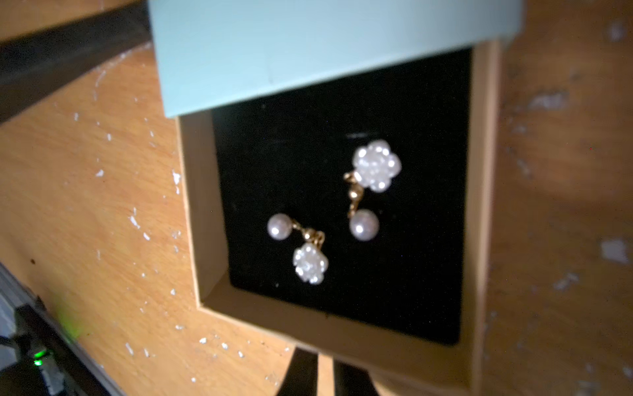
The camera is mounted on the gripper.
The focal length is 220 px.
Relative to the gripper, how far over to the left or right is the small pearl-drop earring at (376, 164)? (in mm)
15 millimeters to the right or so.

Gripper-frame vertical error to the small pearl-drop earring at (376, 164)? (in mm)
68 millimeters up in the tool frame.

